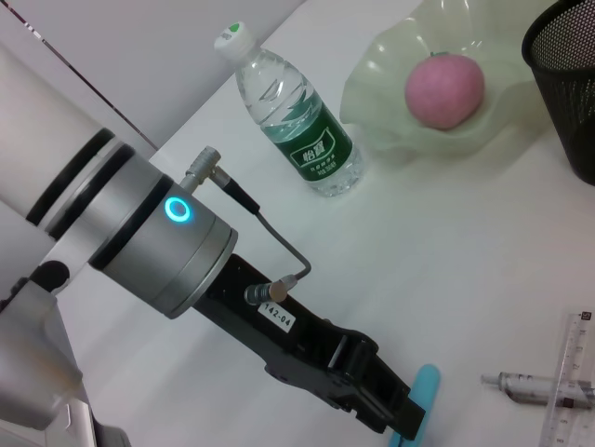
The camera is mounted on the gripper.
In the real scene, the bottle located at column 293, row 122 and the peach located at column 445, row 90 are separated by 5 inches, point to point.
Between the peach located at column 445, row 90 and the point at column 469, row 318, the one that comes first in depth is the point at column 469, row 318.
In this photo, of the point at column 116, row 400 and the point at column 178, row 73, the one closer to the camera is the point at column 116, row 400.
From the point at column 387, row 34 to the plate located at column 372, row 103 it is 3 inches.
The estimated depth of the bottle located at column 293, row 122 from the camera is 19 inches.
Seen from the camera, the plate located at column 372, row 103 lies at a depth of 21 inches.
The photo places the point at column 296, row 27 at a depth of 35 inches.
